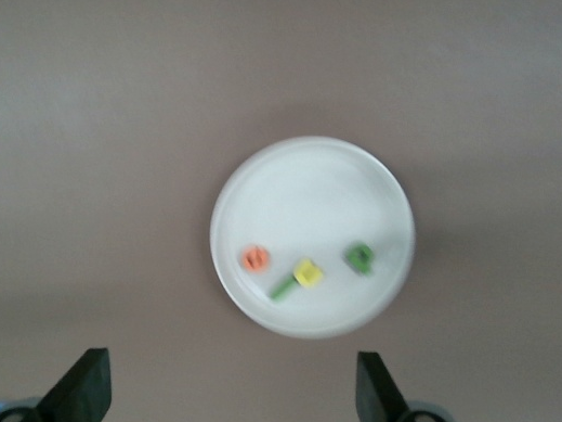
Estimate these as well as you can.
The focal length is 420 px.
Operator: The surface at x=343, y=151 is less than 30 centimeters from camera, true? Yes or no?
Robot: no
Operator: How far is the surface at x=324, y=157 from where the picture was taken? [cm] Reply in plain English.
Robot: The surface at x=324, y=157 is at a depth of 41.2 centimeters.
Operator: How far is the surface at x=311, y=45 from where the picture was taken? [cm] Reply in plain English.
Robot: From the lens, the surface at x=311, y=45 is about 40.4 centimeters away.
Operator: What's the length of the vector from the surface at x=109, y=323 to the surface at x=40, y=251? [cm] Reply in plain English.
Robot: The 3D distance between the surface at x=109, y=323 and the surface at x=40, y=251 comes to 10.5 centimeters.
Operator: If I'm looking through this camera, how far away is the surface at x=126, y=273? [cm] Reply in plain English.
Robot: The surface at x=126, y=273 appears at a camera distance of 43.3 centimeters.
